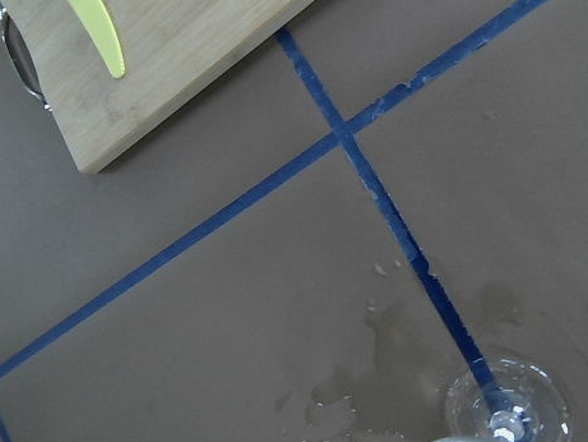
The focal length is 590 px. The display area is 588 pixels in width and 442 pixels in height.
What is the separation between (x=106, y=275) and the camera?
18.33 inches

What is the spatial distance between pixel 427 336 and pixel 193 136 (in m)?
0.213

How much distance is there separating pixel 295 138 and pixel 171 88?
9.6 centimetres

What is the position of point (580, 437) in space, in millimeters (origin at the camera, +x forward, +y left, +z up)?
(325, -159, -120)

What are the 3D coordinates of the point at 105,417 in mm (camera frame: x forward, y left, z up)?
(472, 149, -155)

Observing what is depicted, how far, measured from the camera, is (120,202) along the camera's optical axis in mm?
457

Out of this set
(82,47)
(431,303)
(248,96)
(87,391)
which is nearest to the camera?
(431,303)

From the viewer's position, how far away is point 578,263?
322 mm

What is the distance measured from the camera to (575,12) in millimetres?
317

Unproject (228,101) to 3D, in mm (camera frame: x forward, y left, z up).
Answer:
(412, 46, 84)

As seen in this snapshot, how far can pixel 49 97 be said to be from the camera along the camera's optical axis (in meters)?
0.460

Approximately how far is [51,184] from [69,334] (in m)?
0.123

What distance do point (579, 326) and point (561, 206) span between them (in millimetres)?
67

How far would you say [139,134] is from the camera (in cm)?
43.4

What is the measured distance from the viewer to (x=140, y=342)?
1.490 ft

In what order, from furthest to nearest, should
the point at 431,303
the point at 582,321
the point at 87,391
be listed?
the point at 87,391 → the point at 431,303 → the point at 582,321

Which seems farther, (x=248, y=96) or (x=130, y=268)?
(x=130, y=268)

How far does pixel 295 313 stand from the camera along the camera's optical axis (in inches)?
15.63

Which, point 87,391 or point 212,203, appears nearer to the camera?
point 212,203

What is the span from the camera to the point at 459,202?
348mm

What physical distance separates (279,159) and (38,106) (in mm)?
227

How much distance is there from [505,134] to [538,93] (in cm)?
2.8

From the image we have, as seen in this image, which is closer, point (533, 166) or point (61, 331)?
point (533, 166)
